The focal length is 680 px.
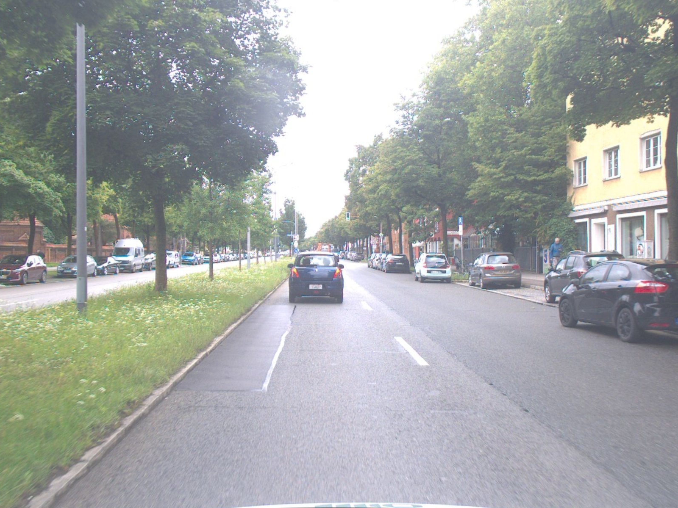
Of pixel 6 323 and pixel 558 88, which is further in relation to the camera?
pixel 558 88

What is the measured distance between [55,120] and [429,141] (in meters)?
31.4

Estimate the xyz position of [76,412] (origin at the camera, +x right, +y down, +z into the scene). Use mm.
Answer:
(-2053, 1179, 5336)

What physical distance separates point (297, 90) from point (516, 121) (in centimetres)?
3072

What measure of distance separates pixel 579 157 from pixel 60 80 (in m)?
28.3

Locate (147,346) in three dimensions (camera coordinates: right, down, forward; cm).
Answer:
(-228, 105, 813)

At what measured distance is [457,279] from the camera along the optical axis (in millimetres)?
37551

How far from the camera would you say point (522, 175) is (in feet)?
123

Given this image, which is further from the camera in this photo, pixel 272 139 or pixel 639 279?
pixel 272 139

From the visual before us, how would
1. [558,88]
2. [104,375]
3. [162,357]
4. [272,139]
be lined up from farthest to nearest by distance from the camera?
1. [272,139]
2. [558,88]
3. [162,357]
4. [104,375]

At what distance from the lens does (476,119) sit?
38.6 meters

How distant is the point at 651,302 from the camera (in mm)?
11909

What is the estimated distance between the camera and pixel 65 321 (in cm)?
1116

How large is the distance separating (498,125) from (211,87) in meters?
24.2

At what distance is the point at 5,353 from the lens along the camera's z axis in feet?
27.7

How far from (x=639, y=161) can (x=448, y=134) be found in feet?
52.9

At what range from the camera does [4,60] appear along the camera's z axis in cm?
827

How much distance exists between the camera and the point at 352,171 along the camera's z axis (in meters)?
71.9

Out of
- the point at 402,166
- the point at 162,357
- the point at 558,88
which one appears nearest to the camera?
the point at 162,357

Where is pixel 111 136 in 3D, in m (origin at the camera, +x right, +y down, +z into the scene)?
(-5.25, -2.58, 15.71)

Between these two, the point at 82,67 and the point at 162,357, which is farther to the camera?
the point at 82,67

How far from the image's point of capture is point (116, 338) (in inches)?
348

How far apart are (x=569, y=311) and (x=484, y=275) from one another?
627 inches
